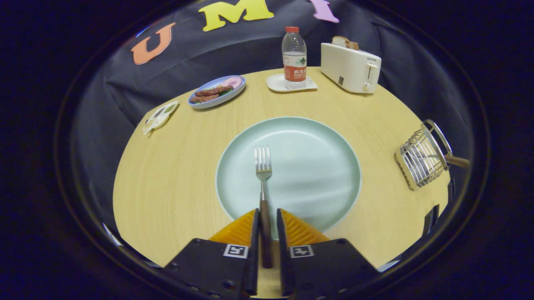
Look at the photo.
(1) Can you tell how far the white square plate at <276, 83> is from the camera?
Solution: Maybe 38.0 centimetres.
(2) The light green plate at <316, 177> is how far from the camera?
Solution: It's roughly 18.8 centimetres from the lens.
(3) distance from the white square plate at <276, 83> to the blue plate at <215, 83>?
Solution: About 25.2 centimetres, straight-line.
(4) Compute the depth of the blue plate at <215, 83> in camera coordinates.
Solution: Estimated at 43.1 centimetres.
